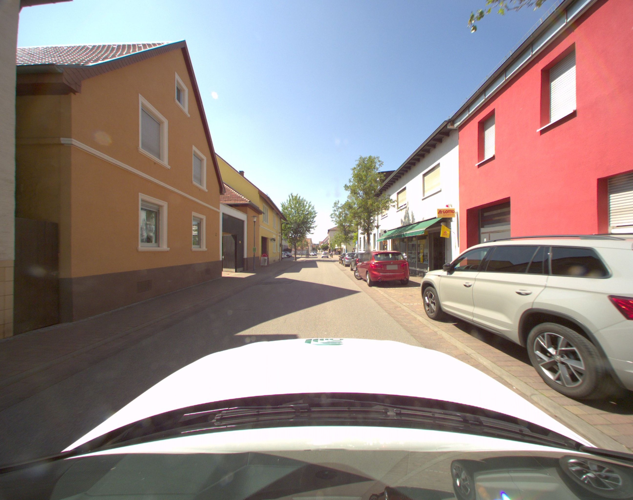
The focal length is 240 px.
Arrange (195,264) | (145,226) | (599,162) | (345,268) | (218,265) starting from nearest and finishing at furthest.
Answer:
(599,162), (145,226), (195,264), (218,265), (345,268)

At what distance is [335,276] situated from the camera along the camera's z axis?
13.5 metres

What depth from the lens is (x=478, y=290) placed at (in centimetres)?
364

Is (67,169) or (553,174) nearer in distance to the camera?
(67,169)

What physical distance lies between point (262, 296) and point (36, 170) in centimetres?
596

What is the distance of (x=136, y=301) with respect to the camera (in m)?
6.23

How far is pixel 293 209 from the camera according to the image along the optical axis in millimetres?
43380

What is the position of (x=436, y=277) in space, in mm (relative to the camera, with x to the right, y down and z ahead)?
(2374, 582, 4860)

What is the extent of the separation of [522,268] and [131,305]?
7896 millimetres

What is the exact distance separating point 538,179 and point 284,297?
7789 mm

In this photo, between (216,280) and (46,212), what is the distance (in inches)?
253

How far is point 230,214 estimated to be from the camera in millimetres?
16418

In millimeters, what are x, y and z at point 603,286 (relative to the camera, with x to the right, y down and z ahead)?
(2543, 337, 2133)

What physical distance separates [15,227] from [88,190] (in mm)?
1611

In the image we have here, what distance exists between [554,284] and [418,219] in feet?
41.2

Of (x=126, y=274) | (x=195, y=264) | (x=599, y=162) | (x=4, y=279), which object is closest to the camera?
(x=4, y=279)

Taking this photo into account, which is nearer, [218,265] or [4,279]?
[4,279]

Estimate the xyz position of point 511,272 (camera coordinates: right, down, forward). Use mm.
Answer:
(2463, 309, 3053)

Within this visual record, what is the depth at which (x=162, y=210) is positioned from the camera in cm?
878

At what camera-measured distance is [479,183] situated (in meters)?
8.90

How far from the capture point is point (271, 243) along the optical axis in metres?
31.6

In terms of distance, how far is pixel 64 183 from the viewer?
530 centimetres

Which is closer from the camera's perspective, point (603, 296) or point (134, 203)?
point (603, 296)
